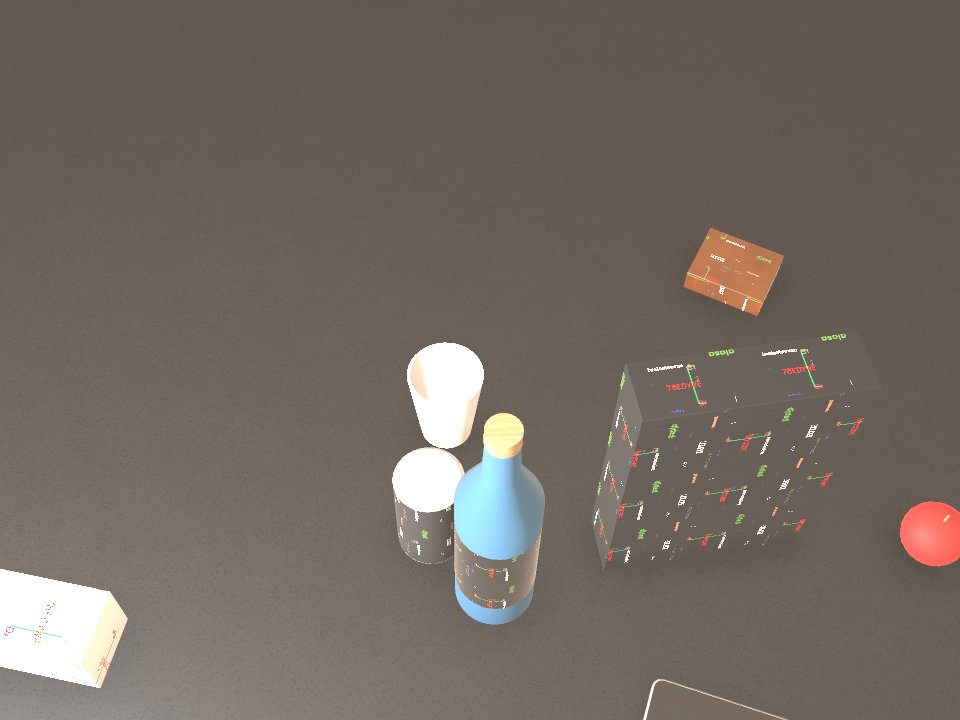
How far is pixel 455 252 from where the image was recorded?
1.334m

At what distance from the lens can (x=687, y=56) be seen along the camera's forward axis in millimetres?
1527

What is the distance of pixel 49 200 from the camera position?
1370mm

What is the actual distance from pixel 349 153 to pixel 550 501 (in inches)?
21.03

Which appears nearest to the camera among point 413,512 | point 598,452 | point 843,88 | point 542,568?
point 413,512

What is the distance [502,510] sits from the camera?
0.910 m

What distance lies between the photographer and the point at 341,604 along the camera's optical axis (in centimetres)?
109.2

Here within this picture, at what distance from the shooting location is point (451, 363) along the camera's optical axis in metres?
1.159

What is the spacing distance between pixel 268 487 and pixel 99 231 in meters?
0.410

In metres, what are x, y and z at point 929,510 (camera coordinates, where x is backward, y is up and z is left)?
(-1.096, -0.145, -0.432)

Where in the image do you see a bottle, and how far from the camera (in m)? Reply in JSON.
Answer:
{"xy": [497, 527], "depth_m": 0.920}

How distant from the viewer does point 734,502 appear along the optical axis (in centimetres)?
103.1

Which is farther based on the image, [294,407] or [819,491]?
[294,407]

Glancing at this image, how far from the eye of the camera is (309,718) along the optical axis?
1.031m

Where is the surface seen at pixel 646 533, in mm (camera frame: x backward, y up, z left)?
(-1055, -161, -154)

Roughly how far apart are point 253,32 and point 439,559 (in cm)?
81.7

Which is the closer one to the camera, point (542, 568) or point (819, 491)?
point (819, 491)

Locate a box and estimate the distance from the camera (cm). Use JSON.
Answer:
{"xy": [733, 271], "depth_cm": 128.9}

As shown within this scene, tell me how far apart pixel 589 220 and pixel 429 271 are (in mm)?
206
